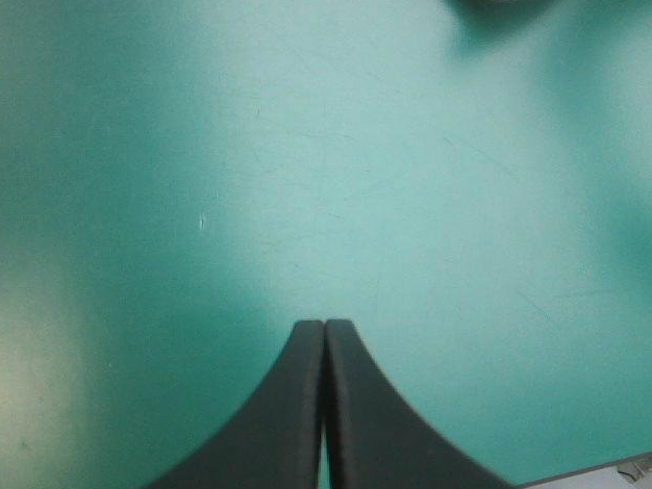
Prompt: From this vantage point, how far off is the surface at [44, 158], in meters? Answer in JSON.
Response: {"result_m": 0.267}

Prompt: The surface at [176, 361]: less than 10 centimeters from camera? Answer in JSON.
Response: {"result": false}

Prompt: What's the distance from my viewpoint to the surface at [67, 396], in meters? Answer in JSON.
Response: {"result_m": 0.257}

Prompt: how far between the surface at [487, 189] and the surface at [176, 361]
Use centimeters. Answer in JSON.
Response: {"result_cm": 19.8}

